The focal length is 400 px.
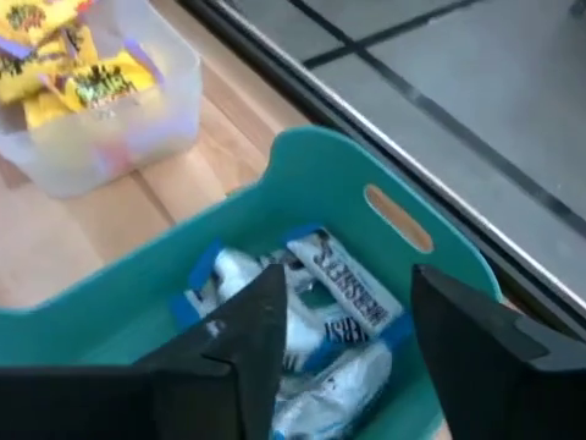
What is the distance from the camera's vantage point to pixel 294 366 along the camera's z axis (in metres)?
0.195

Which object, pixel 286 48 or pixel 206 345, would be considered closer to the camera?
pixel 206 345

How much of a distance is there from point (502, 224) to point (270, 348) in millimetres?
1405

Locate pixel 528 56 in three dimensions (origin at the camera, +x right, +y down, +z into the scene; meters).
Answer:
(1.145, -0.796, 1.849)

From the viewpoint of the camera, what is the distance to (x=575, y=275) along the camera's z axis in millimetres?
1206

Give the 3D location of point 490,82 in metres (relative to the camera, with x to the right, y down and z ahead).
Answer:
(0.880, -0.614, 1.710)

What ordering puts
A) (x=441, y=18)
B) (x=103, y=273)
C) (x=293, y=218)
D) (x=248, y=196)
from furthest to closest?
(x=441, y=18) > (x=293, y=218) > (x=248, y=196) > (x=103, y=273)

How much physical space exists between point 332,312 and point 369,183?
0.237 feet

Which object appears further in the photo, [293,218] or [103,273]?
[293,218]

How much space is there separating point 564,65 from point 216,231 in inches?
88.33

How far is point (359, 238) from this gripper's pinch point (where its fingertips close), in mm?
127

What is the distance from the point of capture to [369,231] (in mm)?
224

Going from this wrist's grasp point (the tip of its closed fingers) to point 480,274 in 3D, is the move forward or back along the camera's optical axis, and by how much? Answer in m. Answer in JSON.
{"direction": "forward", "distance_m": 0.064}

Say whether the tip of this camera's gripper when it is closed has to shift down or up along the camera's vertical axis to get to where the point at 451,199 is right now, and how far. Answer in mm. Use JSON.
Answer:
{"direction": "up", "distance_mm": 32}

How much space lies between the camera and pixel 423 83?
1666mm

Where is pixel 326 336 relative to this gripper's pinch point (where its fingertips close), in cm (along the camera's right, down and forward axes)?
(-0.1, 4.1, 9.3)

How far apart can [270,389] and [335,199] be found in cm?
15.9

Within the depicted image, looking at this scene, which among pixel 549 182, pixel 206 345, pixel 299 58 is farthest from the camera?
pixel 299 58

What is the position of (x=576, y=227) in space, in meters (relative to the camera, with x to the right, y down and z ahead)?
(0.985, 0.028, 1.306)

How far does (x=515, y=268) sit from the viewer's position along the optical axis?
0.244 metres

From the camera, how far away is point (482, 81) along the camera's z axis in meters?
1.711

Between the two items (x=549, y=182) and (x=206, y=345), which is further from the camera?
(x=549, y=182)

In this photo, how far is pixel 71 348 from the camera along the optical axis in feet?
0.664

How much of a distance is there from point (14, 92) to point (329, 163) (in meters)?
0.221

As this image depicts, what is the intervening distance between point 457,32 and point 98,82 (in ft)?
6.793

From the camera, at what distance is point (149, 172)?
0.288 meters

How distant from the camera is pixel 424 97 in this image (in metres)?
1.621
